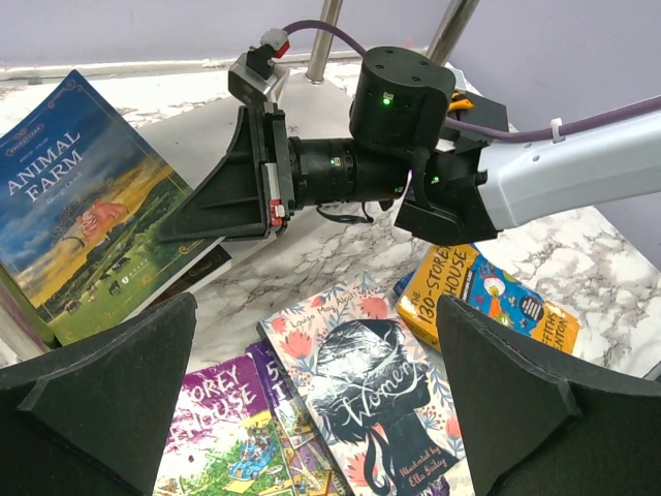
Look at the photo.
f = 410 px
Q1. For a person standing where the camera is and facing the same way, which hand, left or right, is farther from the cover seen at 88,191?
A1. Right.

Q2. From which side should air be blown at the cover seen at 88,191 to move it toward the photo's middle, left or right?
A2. Left.

